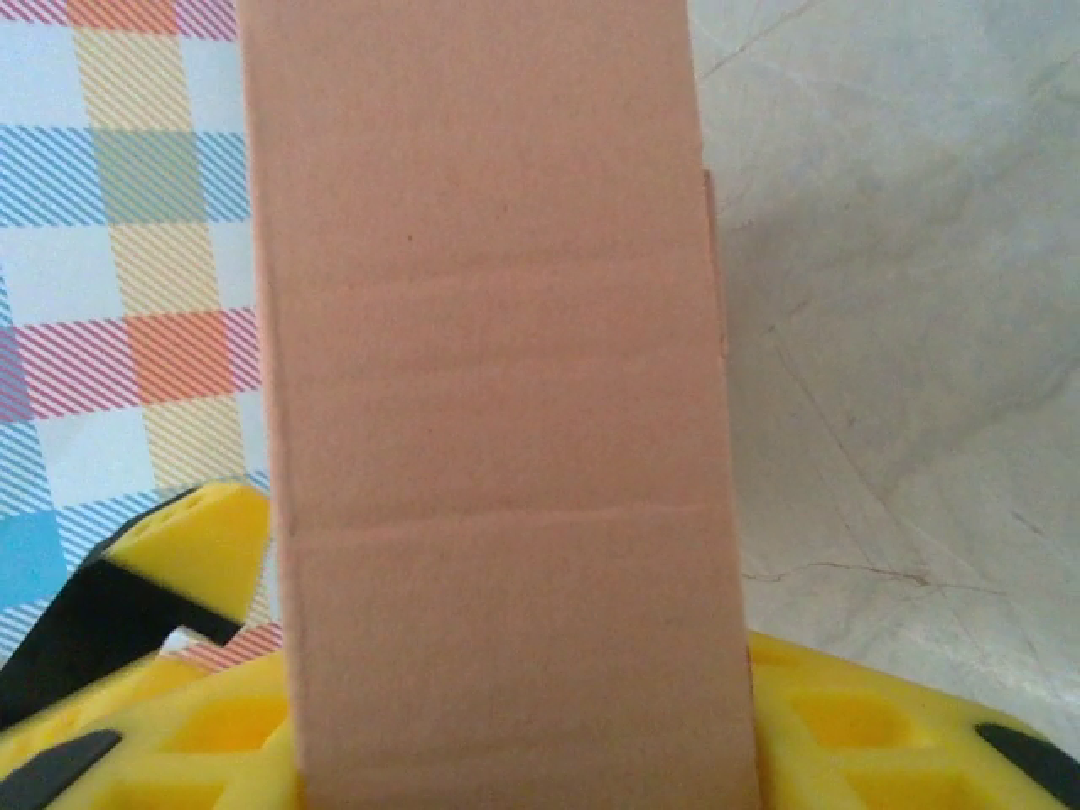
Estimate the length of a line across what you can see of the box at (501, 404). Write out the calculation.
Physical size ≈ 4.0 cm
Edges: (268, 422), (724, 387)
Apparent size = √((724 − 268)² + (422 − 387)²) = 457 px
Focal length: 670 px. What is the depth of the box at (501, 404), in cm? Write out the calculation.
Depth = focal length × physical size / apparent size = 670 × 4.0 / 457 = 5.9 cm
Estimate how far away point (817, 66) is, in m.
0.126
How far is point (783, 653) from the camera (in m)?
0.078
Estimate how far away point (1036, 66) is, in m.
0.096
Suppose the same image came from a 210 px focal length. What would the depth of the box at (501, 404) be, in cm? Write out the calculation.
Depth = focal length × physical size / apparent size = 210 × 4.0 / 457 = 1.8 cm
